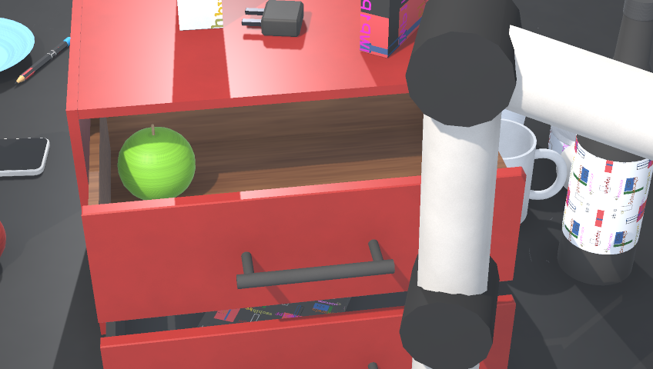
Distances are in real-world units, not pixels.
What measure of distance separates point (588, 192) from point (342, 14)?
0.950ft

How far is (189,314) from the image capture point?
1062 millimetres

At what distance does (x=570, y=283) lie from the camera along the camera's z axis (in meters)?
1.12

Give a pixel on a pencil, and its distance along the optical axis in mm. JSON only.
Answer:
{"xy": [43, 61], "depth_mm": 1471}

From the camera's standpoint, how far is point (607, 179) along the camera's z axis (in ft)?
3.42

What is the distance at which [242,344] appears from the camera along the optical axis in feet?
2.94

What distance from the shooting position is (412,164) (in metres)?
1.06

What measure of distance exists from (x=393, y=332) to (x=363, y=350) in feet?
0.10

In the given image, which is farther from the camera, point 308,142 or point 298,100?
point 308,142

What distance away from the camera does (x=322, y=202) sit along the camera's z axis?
0.84 m

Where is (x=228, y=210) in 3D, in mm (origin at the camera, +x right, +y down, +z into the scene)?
(-74, 19, 834)

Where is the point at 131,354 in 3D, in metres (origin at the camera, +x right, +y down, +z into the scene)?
(-0.155, 0.135, 0.884)

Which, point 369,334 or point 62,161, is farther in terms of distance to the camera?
point 62,161

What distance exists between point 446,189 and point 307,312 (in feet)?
1.23

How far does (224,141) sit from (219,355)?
26.3 cm

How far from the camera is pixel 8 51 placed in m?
1.50

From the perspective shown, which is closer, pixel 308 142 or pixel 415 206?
pixel 415 206

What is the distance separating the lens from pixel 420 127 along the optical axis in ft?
3.64
